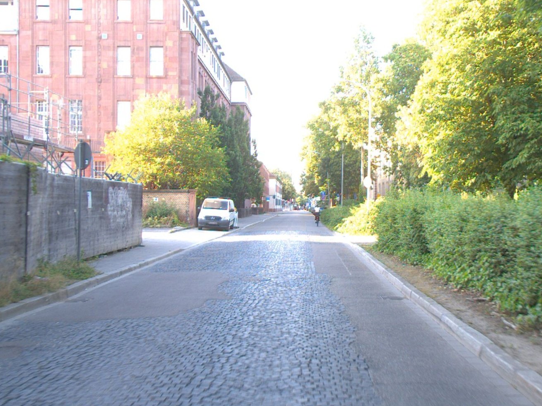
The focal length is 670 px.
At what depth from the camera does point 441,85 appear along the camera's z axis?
87.4 ft

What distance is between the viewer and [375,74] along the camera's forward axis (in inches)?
2118

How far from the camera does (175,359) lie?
7136 millimetres

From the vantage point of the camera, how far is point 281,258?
846 inches

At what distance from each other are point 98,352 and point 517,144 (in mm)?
19358

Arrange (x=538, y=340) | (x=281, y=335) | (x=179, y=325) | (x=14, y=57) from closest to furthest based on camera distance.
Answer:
(x=538, y=340) → (x=281, y=335) → (x=179, y=325) → (x=14, y=57)

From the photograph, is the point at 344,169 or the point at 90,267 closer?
the point at 90,267

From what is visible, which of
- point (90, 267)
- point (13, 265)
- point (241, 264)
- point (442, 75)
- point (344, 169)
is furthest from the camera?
point (344, 169)

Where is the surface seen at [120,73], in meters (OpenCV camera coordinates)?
(-12.31, -10.12, 56.00)

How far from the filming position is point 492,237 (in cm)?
1051

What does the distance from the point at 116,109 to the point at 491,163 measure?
36987 millimetres

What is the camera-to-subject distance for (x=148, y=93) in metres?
55.2

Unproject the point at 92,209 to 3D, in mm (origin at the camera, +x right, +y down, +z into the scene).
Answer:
(-4831, 170, 18508)

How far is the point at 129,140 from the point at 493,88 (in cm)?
2800

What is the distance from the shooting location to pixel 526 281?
29.7ft

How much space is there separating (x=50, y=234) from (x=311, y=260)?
26.3ft

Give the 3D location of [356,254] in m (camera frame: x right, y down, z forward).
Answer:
(3.02, 1.75, 23.42)

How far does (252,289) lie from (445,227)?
4.47 metres

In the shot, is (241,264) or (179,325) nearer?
(179,325)

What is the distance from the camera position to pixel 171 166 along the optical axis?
42.9 metres

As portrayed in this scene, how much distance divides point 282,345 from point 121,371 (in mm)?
2019

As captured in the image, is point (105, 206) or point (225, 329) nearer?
point (225, 329)

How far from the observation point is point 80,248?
57.4 feet
